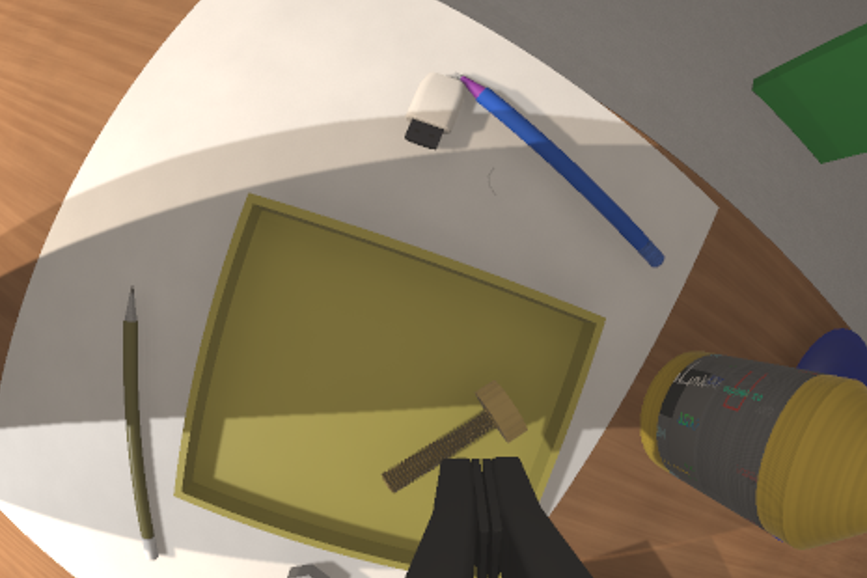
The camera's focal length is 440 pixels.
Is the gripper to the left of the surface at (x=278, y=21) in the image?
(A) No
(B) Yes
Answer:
A
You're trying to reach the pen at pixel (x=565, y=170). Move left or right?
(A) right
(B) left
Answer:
A
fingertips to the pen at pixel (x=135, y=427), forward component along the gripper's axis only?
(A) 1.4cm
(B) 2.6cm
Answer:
B
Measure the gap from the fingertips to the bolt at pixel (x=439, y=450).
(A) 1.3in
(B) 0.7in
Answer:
A
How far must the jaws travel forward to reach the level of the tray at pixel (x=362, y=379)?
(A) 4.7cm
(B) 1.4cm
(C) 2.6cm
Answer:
A
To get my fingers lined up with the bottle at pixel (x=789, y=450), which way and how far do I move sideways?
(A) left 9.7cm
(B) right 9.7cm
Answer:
B
